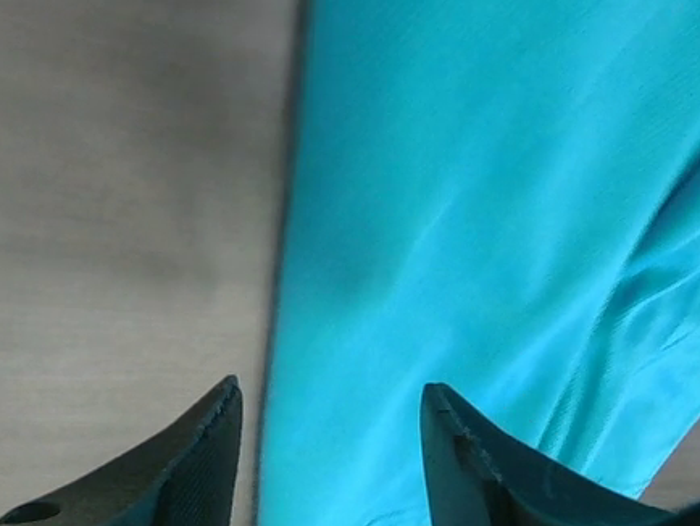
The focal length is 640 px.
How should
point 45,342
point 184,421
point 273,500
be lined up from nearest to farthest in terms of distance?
point 184,421 → point 45,342 → point 273,500

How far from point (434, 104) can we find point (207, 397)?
82mm

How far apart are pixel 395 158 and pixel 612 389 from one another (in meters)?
0.142

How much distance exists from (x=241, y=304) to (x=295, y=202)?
0.036 m

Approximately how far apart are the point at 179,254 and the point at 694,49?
0.134 m

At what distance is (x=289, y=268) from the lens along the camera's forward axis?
6.42 inches

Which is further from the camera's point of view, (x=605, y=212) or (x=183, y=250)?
(x=605, y=212)

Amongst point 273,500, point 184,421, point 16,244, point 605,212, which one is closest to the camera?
point 184,421

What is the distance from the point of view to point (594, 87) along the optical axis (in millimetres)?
156

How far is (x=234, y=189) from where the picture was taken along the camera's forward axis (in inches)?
5.76

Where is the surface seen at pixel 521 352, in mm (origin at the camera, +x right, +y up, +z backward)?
(57, -30, -208)

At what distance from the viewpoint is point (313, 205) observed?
153 millimetres

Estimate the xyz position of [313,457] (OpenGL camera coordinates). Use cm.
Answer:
(-1.2, -6.6, -21.2)

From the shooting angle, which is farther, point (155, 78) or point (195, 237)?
point (195, 237)

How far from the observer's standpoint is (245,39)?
0.411 ft

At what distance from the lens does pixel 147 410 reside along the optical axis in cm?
18.6

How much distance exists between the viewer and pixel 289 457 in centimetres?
20.9

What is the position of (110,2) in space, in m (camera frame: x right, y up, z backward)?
(-0.042, 0.045, -0.113)

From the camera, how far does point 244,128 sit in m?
0.137

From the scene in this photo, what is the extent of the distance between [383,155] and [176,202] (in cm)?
4.8

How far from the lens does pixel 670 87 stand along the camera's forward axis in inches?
6.37

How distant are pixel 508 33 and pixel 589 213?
0.063m

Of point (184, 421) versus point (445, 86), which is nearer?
point (184, 421)
